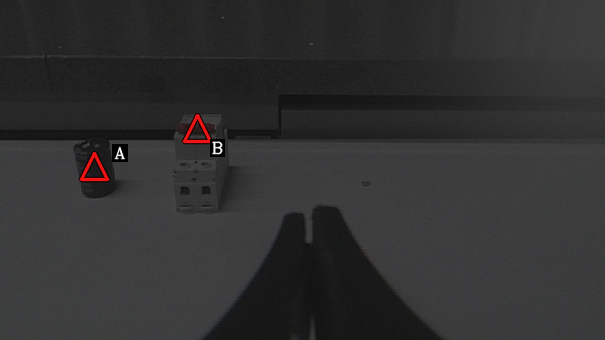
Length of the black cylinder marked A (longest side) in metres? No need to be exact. Approximately 0.05 m.
